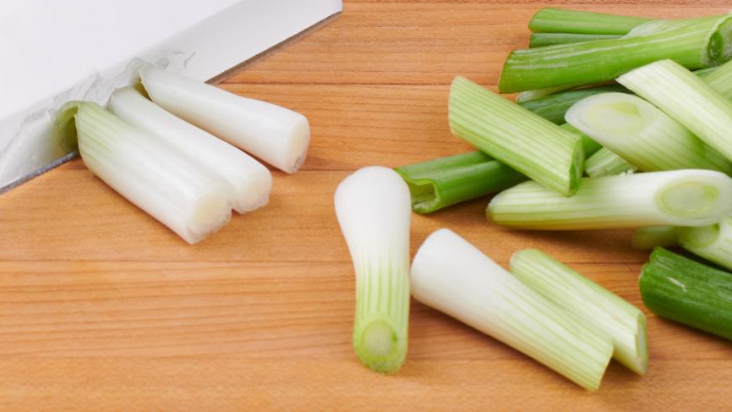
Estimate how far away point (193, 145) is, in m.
0.779
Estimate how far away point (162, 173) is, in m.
0.773
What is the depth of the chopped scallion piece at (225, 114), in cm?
78.7
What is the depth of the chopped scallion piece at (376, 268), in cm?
76.0
